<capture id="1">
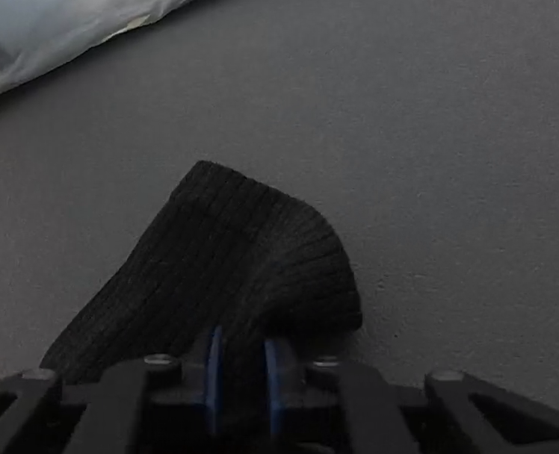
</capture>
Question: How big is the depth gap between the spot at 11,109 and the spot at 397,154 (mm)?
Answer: 101 millimeters

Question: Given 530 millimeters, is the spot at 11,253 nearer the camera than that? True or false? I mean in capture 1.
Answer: true

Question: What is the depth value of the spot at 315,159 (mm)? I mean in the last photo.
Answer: 208 millimeters

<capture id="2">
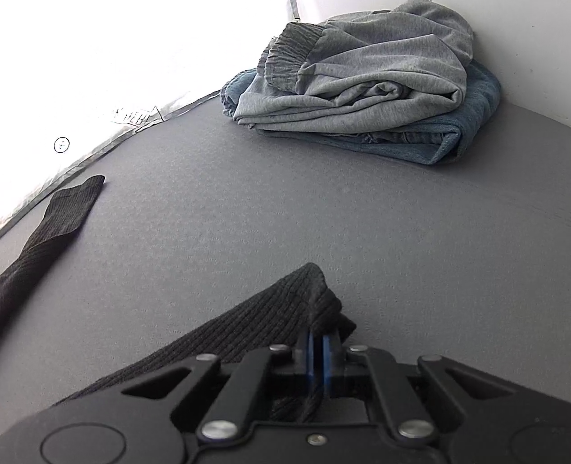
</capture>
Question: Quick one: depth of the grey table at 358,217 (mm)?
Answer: 264 millimeters

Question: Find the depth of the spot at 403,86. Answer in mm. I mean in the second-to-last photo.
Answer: 210 millimeters

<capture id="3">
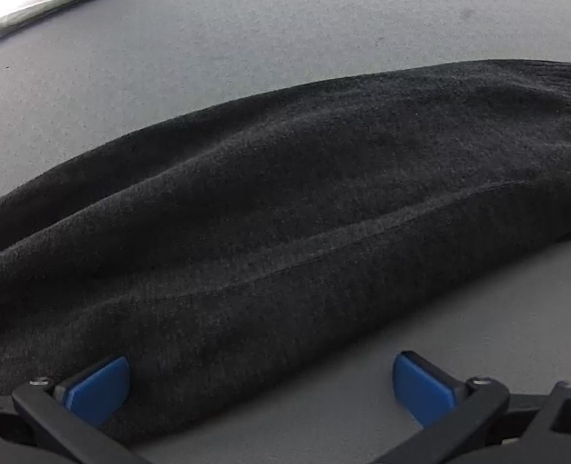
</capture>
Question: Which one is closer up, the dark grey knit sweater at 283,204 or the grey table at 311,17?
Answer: the dark grey knit sweater

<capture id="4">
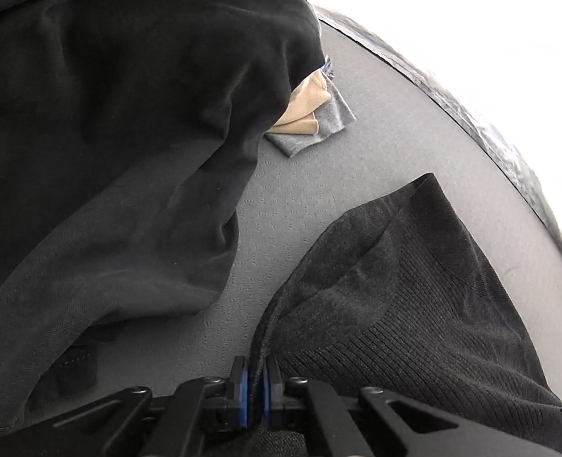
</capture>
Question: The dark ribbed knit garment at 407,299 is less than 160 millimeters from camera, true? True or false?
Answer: false

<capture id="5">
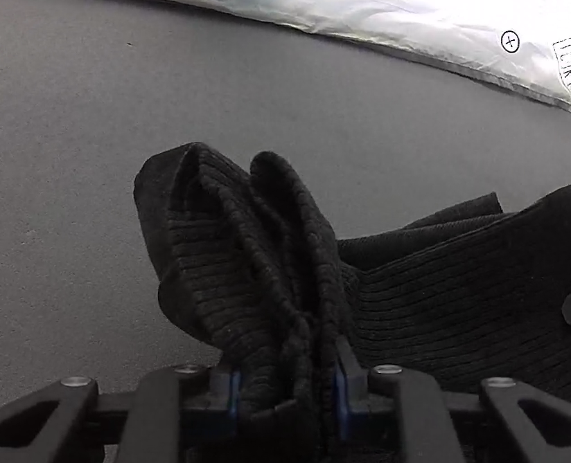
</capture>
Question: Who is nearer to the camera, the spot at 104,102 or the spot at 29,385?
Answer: the spot at 29,385

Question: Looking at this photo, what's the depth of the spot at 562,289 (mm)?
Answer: 196 millimeters

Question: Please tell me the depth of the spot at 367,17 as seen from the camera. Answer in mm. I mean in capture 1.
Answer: 235 millimeters

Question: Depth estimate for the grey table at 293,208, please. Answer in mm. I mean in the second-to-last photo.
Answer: 247 millimeters

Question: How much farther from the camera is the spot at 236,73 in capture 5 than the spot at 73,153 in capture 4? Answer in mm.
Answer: 250 millimeters

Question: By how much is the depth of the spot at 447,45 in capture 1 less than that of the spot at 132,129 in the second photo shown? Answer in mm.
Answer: 302 millimeters

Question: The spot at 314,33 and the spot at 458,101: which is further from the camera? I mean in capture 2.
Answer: the spot at 314,33

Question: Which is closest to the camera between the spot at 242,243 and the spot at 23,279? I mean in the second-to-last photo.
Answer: the spot at 23,279

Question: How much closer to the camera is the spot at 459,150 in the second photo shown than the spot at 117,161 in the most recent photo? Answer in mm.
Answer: 50 millimeters

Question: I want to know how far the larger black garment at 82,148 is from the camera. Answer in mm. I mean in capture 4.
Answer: 179 millimeters

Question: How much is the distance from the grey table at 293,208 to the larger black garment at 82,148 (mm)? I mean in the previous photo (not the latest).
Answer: 148 millimeters

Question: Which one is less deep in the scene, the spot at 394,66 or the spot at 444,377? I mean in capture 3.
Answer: the spot at 444,377

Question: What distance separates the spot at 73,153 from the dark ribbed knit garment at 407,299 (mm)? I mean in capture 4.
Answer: 237 millimeters

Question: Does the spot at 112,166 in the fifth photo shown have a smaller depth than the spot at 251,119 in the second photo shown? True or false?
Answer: true

